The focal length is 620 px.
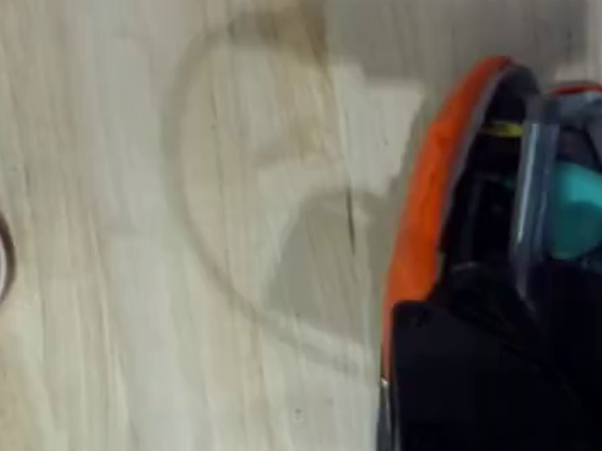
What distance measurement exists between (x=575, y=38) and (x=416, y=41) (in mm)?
75

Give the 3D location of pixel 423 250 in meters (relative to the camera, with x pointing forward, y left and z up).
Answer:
(0.216, -0.044, -0.009)

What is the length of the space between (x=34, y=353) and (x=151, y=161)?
0.432 feet

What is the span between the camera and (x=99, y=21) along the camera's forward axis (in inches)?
12.88

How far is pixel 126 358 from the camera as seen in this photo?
0.357m

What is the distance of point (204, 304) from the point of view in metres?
0.341

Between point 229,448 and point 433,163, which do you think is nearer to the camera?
point 433,163

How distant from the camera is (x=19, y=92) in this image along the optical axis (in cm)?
34.3

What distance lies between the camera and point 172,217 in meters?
0.337

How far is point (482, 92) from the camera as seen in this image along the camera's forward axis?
0.710 feet

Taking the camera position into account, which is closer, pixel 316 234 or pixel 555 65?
pixel 555 65

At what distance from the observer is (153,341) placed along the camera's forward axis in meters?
0.351

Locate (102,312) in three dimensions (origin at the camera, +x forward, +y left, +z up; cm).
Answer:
(35.5, 10.7, -4.8)

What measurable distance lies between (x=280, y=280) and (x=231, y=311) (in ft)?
0.106

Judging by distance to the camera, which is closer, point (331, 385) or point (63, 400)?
point (331, 385)

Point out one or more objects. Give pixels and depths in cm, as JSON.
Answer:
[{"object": "bag", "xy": [429, 211], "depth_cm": 21.7}]

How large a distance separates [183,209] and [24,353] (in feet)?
0.421

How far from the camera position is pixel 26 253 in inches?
14.12
